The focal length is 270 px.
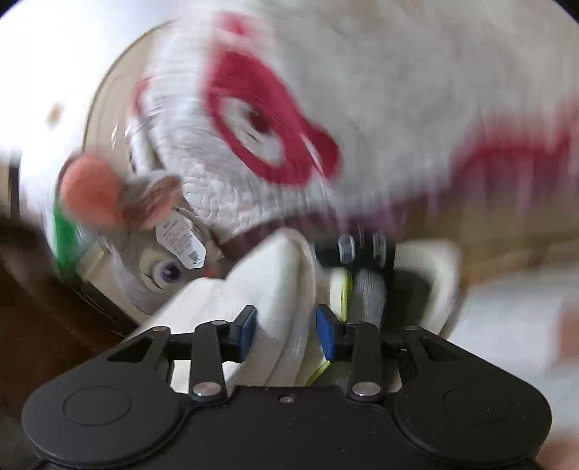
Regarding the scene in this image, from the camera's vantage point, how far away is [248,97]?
0.338m

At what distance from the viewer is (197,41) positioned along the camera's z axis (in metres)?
0.317

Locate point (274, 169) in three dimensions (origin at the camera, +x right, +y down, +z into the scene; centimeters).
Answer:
(-1.8, -13.3, 42.5)

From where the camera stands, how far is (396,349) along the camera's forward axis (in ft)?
0.271

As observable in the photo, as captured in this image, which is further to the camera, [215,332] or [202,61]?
[202,61]

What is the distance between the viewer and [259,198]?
0.513 metres

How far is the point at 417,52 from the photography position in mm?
171

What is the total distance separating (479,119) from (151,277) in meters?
0.505

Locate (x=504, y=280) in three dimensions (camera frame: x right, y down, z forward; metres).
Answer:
(0.258, 0.035, 0.240)

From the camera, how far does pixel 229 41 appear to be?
0.908ft

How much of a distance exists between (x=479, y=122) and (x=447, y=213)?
131 millimetres

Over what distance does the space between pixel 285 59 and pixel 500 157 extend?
25.2cm

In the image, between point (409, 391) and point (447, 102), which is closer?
point (409, 391)

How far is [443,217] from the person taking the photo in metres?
0.297

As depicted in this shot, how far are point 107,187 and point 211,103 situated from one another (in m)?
0.216

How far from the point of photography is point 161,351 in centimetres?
7.4

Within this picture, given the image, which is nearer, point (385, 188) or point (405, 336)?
point (405, 336)
